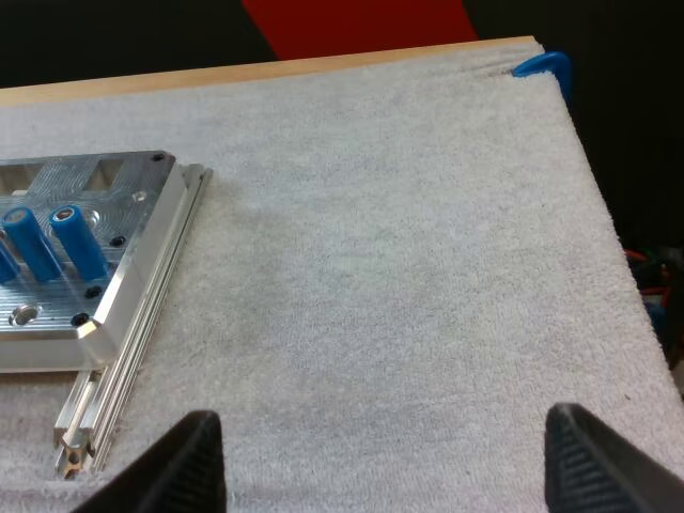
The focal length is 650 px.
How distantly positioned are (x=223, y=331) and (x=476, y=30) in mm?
738

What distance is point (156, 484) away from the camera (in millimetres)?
86

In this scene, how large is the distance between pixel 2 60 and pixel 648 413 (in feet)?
3.58

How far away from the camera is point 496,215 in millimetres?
491

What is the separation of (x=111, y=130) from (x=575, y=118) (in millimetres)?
759

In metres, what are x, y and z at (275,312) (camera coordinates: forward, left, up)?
(0.447, 0.051, -0.032)

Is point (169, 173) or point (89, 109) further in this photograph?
point (89, 109)

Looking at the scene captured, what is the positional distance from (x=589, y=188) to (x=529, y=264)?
9.7 cm

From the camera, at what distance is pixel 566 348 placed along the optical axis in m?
0.40

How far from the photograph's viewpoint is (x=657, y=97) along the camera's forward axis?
1.05m

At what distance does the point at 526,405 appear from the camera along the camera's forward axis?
0.37 meters

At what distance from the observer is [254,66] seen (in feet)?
2.35

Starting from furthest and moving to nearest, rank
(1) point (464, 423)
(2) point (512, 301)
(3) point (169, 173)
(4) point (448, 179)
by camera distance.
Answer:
(4) point (448, 179) > (3) point (169, 173) > (2) point (512, 301) > (1) point (464, 423)

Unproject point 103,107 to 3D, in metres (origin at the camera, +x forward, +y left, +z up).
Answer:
(0.687, 0.259, 0.167)

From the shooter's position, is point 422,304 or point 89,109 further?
point 89,109

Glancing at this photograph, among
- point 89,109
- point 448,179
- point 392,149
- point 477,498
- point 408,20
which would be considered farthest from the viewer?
point 408,20

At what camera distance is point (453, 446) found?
1.178ft

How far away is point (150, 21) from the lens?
1009mm

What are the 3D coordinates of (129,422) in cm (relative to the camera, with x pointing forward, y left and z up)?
(39.6, 13.3, -9.4)

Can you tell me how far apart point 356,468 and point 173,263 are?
8.56 inches

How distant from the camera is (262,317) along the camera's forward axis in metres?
0.45

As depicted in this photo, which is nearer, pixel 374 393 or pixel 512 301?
pixel 374 393
